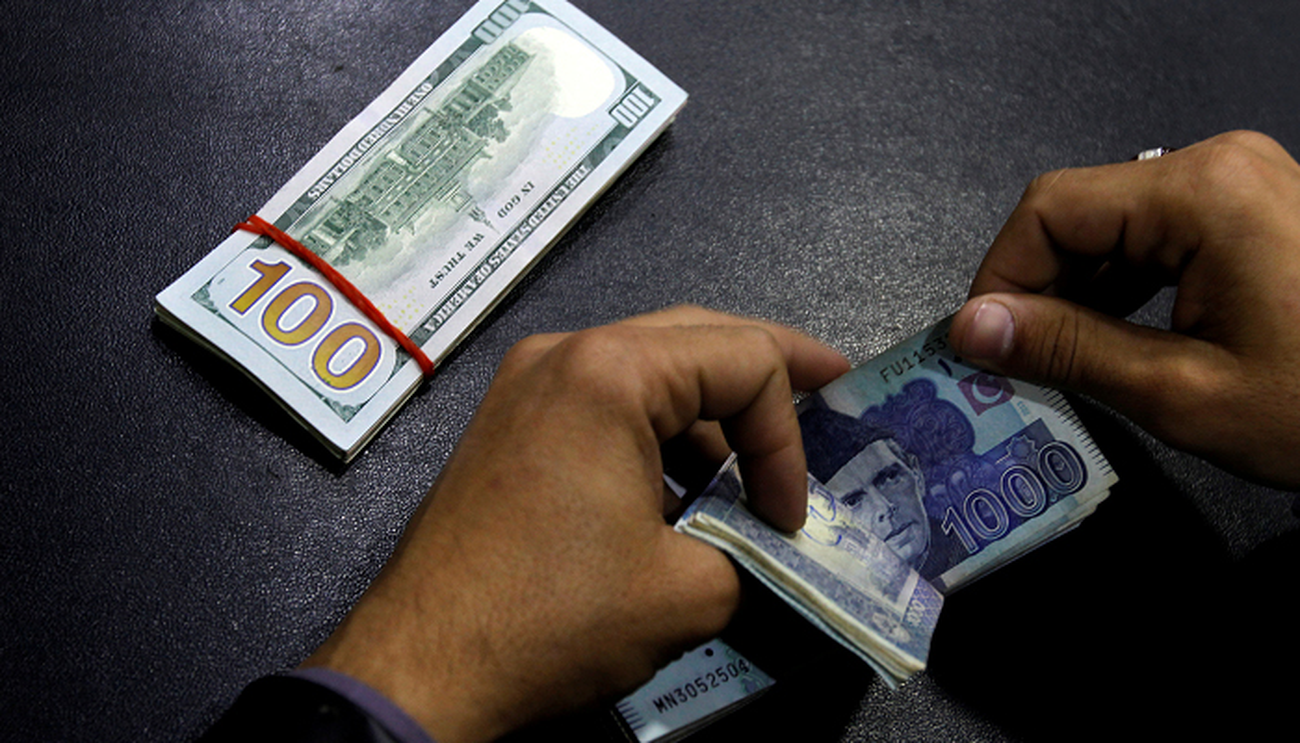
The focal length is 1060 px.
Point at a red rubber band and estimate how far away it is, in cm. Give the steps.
Location: (338, 286)
Edges: (251, 216), (431, 363)
Size in the image = sqrt((431 - 251)^2 + (363 - 216)^2) = 232 px
Actual size ≈ 6.5 cm
Distance from the camera = focal length * actual size / size in the image = 1060 * 6.5 / 232 = 29.7 cm
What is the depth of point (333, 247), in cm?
29.8
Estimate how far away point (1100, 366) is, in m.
0.25
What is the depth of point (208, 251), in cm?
29.9
